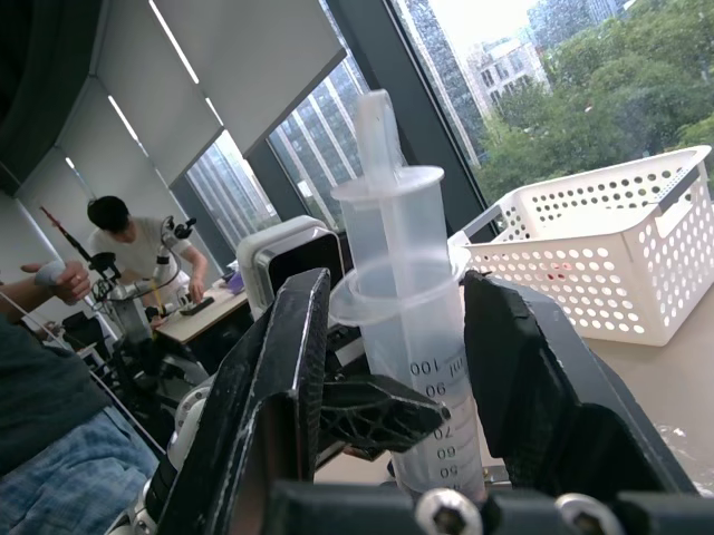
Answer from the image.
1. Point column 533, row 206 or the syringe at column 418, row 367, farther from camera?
Point column 533, row 206.
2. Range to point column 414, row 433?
9.5 centimetres.
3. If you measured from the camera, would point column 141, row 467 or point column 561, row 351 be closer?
Point column 561, row 351.
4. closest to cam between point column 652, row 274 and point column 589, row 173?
Point column 652, row 274.
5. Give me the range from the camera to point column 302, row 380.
6.4 centimetres.
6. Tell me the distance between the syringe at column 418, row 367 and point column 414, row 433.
1.4 centimetres.
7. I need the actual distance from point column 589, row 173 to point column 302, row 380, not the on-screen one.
51.7 centimetres.
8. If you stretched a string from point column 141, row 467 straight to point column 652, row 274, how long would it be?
86.4 centimetres.
